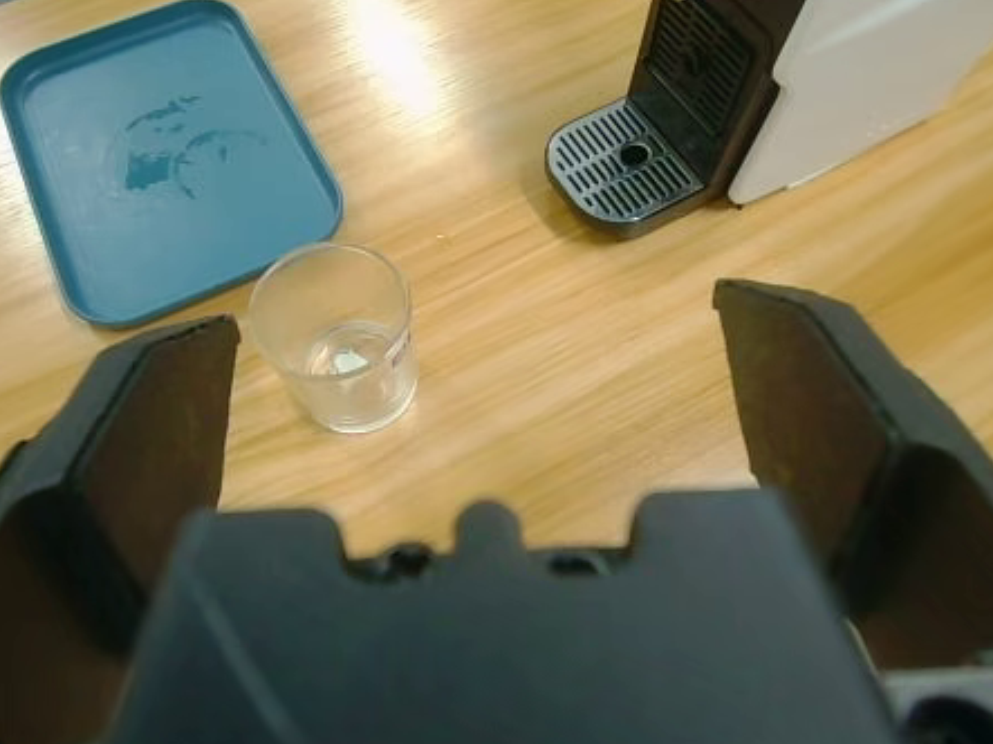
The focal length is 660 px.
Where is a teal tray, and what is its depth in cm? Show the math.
Location: (162, 153)
Edge pixels: (34, 210), (290, 104)
Apparent size = sqrt((290 - 34)^2 + (210 - 104)^2) = 277 px
Actual size: about 17.4 cm
Depth = focal length * actual size / apparent size = 660 * 17.4 / 277 = 41.5 cm
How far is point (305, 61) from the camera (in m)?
0.472
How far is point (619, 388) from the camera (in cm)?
37.3
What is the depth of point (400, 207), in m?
0.423
